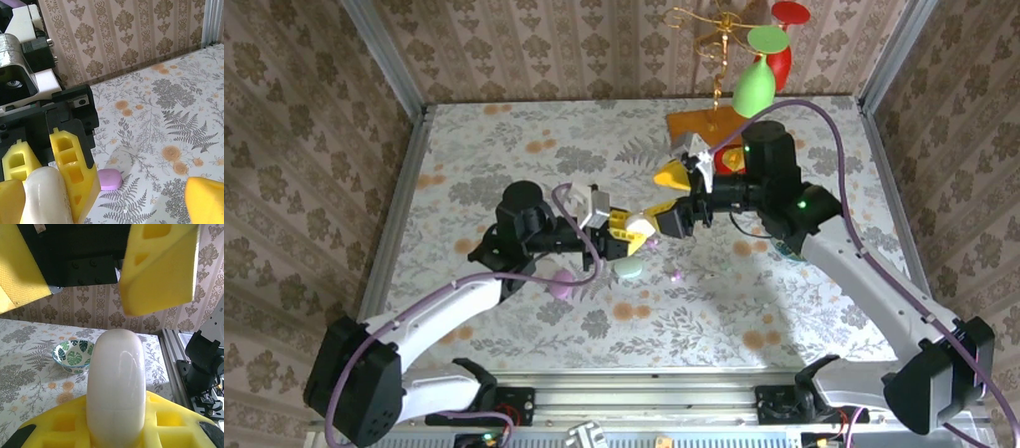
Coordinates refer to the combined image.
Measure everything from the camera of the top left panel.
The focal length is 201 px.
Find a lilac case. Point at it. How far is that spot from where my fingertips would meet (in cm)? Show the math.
Where the fingertips would meet: at (105, 188), depth ~ 9.3 cm
Lilac case: at (109, 180), depth ~ 40.9 cm
Ahead = object depth - fingertip depth = 40.9 - 9.3 = 31.6 cm
Right of the fingertips ~ 1.2 cm
Down from the fingertips ~ 10.4 cm
Straight-line distance = sqrt(ahead**2 + right**2 + down**2) = sqrt(31.6**2 + 1.2**2 + 10.4**2) = 33.3 cm
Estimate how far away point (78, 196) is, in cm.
12.9
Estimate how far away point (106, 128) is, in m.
0.550
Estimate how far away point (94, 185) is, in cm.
13.5
